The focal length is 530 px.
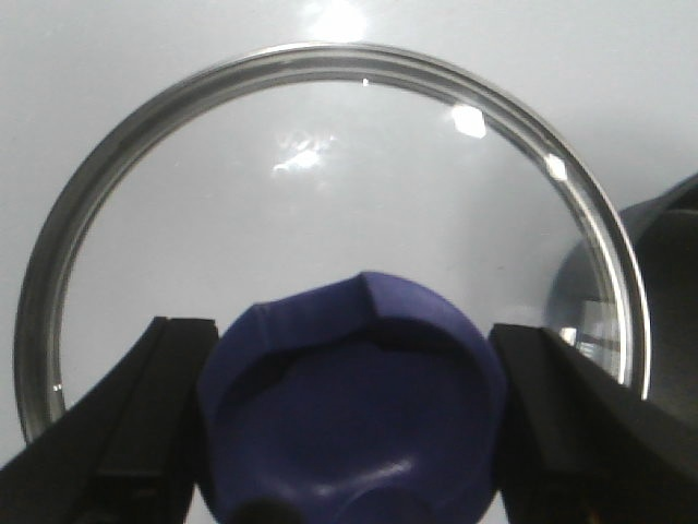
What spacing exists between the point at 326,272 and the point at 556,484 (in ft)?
0.76

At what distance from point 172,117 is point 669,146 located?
27.1 cm

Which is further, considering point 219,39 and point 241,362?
point 219,39

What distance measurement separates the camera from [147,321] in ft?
0.96

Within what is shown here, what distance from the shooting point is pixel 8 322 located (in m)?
0.31

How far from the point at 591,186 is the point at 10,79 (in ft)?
1.06

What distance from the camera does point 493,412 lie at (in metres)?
0.09

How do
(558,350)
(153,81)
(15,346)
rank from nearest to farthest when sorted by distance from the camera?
(558,350)
(15,346)
(153,81)

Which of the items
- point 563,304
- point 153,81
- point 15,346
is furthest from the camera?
point 153,81

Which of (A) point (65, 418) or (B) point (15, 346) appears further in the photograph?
(B) point (15, 346)

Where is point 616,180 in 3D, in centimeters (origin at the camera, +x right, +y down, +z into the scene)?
(15.0, -3.2, 30.3)

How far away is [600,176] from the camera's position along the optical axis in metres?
0.30

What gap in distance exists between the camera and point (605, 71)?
308mm

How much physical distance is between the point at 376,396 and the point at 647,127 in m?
0.28

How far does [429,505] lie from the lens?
0.09m

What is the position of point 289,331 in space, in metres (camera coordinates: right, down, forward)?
(-0.010, 0.015, 0.087)

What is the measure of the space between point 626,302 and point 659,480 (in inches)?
4.95

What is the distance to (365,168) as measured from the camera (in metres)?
0.30

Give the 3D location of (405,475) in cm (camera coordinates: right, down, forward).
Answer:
(0.9, 3.9, 8.8)

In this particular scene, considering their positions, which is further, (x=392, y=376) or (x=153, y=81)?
(x=153, y=81)

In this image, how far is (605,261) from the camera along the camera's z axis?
18.1cm

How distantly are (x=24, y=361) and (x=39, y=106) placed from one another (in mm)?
214

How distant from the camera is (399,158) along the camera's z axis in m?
0.30
